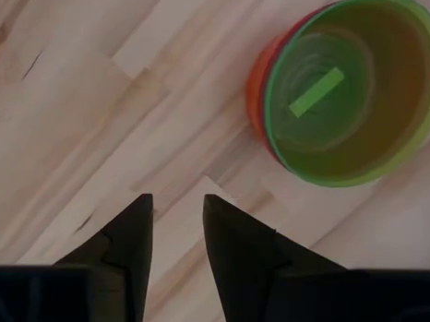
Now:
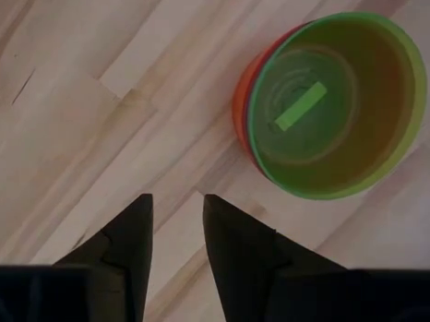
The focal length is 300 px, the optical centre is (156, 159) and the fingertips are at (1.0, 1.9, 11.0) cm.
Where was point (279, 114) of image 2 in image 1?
[293, 99]
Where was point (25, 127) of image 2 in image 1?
[35, 105]
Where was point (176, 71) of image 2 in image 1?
[190, 52]
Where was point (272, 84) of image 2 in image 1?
[289, 68]
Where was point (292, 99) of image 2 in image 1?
[307, 84]
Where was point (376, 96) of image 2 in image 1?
[394, 82]
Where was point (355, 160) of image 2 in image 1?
[370, 148]
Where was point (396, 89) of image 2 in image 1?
[416, 75]
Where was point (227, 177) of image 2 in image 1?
[237, 163]
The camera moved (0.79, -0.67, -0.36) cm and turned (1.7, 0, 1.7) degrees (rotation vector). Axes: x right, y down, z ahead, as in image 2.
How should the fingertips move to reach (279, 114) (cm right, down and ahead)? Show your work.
Same point in image 1: (293, 99)
Lens distortion: small
Without the rotation = (293, 99) rotated by (-1.7, 0, -1.7) degrees = (291, 104)
Disparity in x = 291 − 279 = 12 px
Pixels from centre = 291 − 156 = 135 px
Depth = (focal length × move right − pixels from centre × move ahead) / disparity = (300 × 0.79 − 135 × (-0.36)) / 12 = (237 − (-48.6)) / 12 = 285.6 / 12 = 23.8 cm
Right of the camera = (x − centre x) × depth / focal length = (279 − 156) × 23.8 / 300 = 9.8 cm
Down from the camera = (y − centre y) × depth / focal length = (114 − 159) × 23.8 / 300 = -3.6 cm
Offset = (right, down, depth) − fingertips = (9.8, -3.6, 23.8) − (1.0, 1.9, 11.0) = (8.8, -5.5, 12.8) cm
Between the fingers? no
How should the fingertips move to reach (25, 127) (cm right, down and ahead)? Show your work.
Same point in image 1: (35, 105)
Lens distortion: small
Without the rotation = (35, 105) rotated by (-1.7, 0, -1.7) degrees = (34, 118)
Disparity in x = 34 − 25 = 9 px, too small to triangulate
Estimated depth ≈ 22.8 cm
Right of the camera = (x − centre x) × depth / focal length = (25 − 156) × 22.8 / 300 = -10.0 cm
Down from the camera = (y − centre y) × depth / focal length = (127 − 159) × 22.8 / 300 = -2.4 cm
Offset = (right, down, depth) − fingertips = (-10.0, -2.4, 22.8) − (1.0, 1.9, 11.0) = (-11.0, -4.3, 11.8) cm
Between the fingers? no
